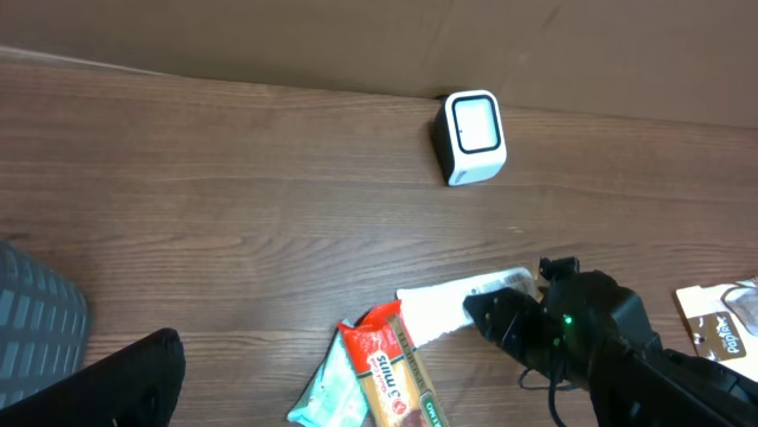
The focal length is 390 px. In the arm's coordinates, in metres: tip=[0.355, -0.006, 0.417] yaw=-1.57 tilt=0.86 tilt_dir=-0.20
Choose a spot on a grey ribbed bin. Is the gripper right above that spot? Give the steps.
Grey ribbed bin: at (43, 303)
Going straight down, the gripper lands at: (304, 365)
Error right in the image ≈ -0.247 m
Error up in the image ≈ 0.050 m
Image right, in the arm's axes = (cos(yaw), sin(yaw)) = (cos(-1.57), sin(-1.57)) = (0.001, -1.000)
Image up, in the arm's axes = (-sin(yaw), cos(yaw)) = (1.000, 0.001)
Move = error right × image right + error up × image up = -0.247 × (0.001, -1.000) + 0.050 × (1.000, 0.001) = (0.050, 0.247) m
New position = tip + move = (0.355, -0.006) + (0.050, 0.247) = (0.405, 0.241) m
Distance to move = √(0.050² + 0.247²) = 0.252 m
Lined up (within 0.02 m)? 0.252 ≥ 0.02, so no
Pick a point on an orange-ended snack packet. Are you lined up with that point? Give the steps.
Orange-ended snack packet: at (387, 367)
Going straight down, the gripper lands at: (304, 365)
Error right in the image ≈ 0.095 m
Error up in the image ≈ -0.001 m
Image right, in the arm's axes = (cos(yaw), sin(yaw)) = (cos(-1.57), sin(-1.57)) = (0.001, -1.000)
Image up, in the arm's axes = (-sin(yaw), cos(yaw)) = (1.000, 0.001)
Move = error right × image right + error up × image up = 0.095 × (0.001, -1.000) + (-0.001) × (1.000, 0.001) = (-0.001, -0.095) m
New position = tip + move = (0.355, -0.006) + (-0.001, -0.095) = (0.354, -0.101) m
Distance to move = √((-0.001)² + (-0.095)²) = 0.095 m
Lined up (within 0.02 m)? 0.095 ≥ 0.02, so no
